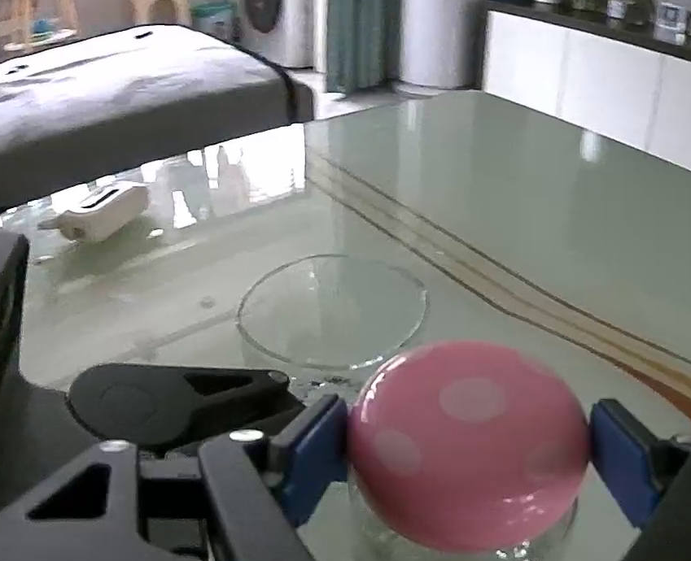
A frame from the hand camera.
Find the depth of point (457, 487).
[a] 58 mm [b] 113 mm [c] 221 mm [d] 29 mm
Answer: b
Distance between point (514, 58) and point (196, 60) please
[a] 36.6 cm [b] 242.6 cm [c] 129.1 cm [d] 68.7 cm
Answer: c
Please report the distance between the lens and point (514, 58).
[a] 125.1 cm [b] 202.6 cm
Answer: b
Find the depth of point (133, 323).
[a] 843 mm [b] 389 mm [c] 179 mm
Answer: b
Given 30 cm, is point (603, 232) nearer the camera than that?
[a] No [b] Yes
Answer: a
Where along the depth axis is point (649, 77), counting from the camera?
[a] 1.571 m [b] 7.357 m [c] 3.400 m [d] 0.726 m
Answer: a
